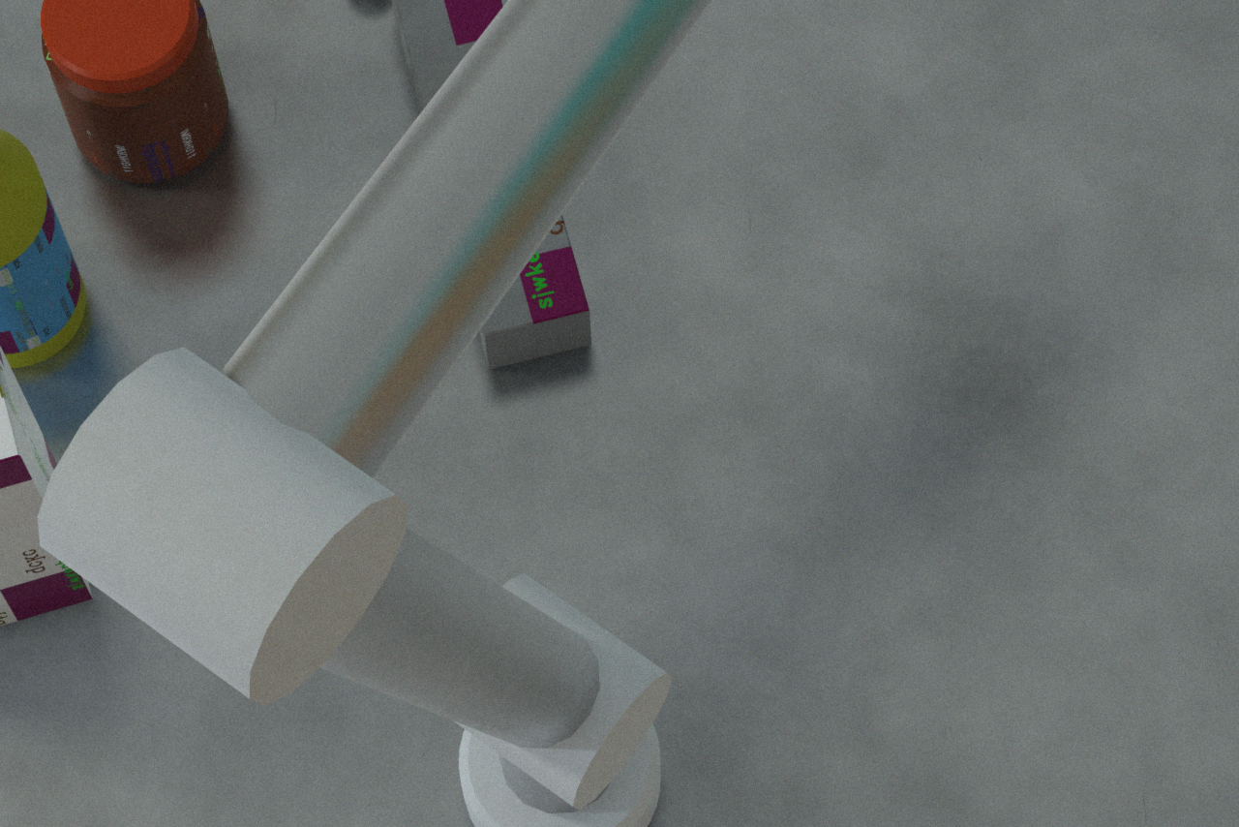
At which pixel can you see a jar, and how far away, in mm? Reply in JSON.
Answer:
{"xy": [136, 83], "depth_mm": 1318}

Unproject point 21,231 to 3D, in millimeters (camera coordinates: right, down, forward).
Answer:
(-247, -75, 1269)

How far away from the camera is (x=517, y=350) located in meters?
1.35

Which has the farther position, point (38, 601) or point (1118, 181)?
point (1118, 181)

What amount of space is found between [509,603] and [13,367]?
43.7 centimetres

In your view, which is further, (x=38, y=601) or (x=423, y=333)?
(x=38, y=601)

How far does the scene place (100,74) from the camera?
1.31 metres

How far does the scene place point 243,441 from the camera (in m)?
0.75

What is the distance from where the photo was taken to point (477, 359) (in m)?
1.36

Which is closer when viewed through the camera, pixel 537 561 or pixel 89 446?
pixel 89 446

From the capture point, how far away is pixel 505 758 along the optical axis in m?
1.21

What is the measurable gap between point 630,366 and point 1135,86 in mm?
270

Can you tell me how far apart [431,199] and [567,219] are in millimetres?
574

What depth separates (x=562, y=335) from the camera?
1.35 metres

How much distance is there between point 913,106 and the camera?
140.8cm

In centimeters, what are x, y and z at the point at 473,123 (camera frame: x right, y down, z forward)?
(-4.0, -7.9, 83.4)

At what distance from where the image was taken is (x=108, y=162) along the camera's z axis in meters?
1.38

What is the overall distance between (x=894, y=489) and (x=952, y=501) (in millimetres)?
26
